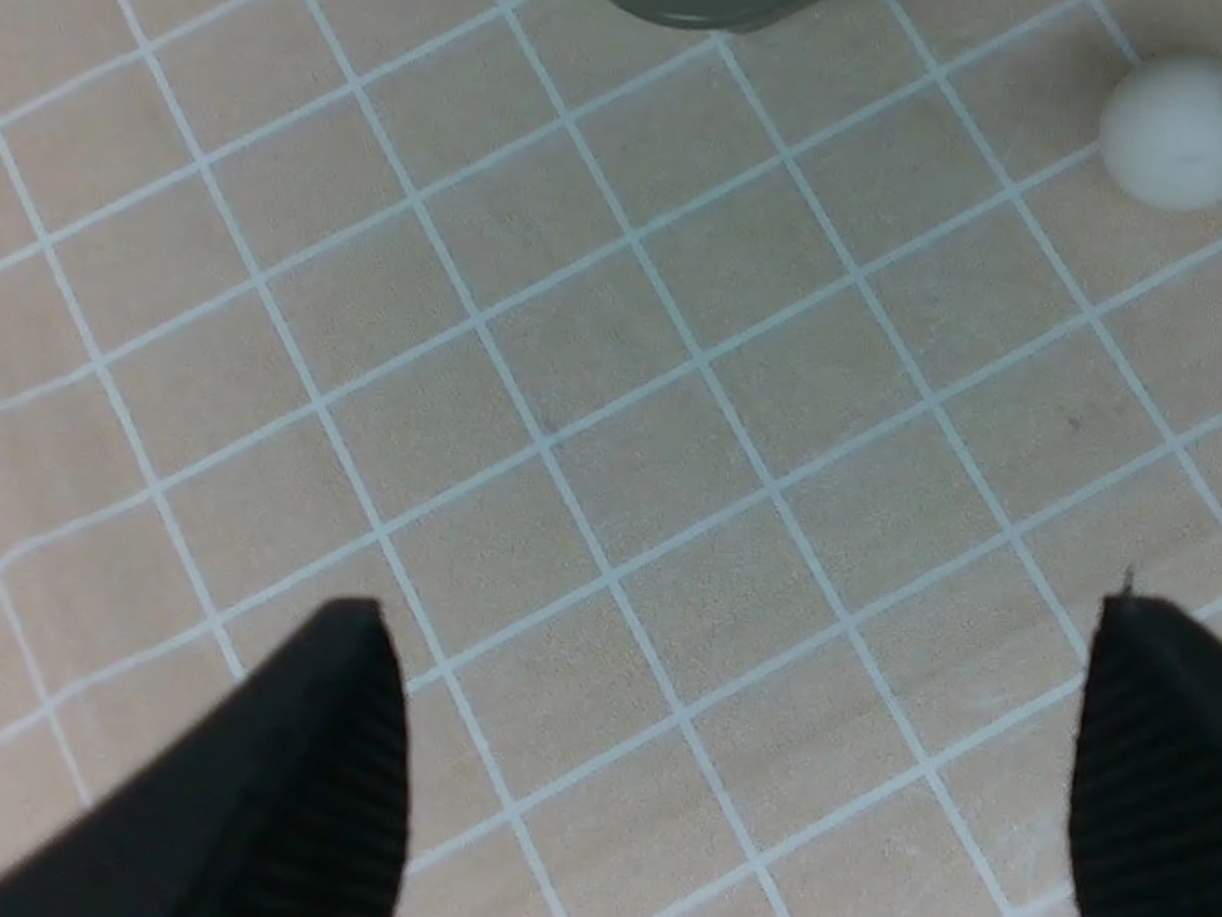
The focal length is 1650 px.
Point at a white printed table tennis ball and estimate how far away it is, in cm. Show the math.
Location: (1184, 106)
Edge pixels: (1181, 57), (1181, 210)
Span in the image = 210 - 57 = 153 px
Physical span: about 3.8 cm
Depth = focal length * physical span / span in the image = 1650 * 3.8 / 153 = 41.0 cm
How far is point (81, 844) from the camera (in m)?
0.083
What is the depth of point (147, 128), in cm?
46.7
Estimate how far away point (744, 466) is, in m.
0.430
